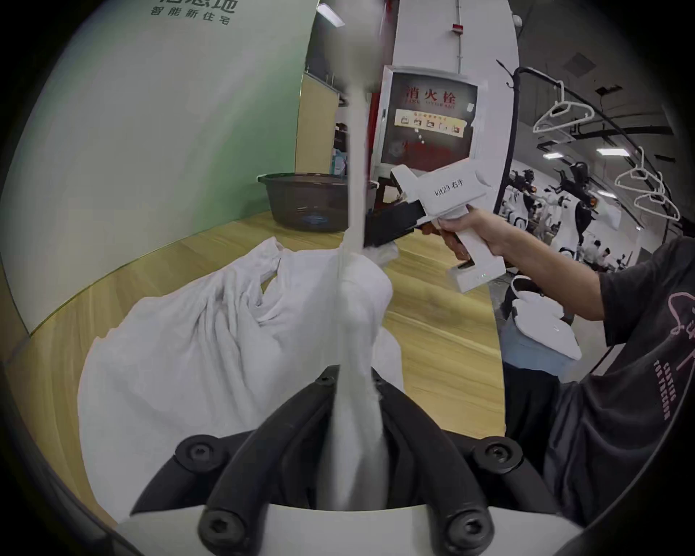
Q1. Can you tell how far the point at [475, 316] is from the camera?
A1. From the viewpoint of this photo, the point at [475, 316] is 12.6 inches away.

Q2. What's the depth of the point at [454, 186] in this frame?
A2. The distance from the camera to the point at [454, 186] comes out to 9.4 inches.

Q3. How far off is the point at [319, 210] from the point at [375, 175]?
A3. In the real scene, the point at [375, 175] and the point at [319, 210] are separated by 37.7 inches, point to point.

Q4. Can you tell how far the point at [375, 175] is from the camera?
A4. The distance between the lens and the point at [375, 175] is 51.1 inches.

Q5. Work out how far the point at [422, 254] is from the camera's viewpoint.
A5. By my estimate, the point at [422, 254] is 21.0 inches from the camera.

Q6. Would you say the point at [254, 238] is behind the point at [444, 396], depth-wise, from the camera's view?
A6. yes

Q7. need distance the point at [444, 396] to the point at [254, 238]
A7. The distance of the point at [444, 396] from the point at [254, 238] is about 21.5 inches.

